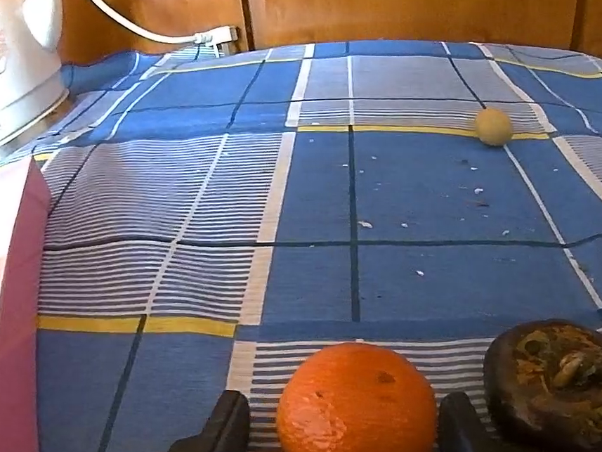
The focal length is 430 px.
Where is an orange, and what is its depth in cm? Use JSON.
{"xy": [355, 415], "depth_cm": 8.9}
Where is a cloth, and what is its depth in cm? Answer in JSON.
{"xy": [249, 212], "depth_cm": 19.5}
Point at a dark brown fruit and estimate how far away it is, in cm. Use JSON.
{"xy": [562, 386], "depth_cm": 9.9}
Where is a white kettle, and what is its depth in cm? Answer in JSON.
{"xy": [3, 66], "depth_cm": 24.0}
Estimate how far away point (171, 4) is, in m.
0.376
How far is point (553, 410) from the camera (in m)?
0.096
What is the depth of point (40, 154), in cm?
26.0
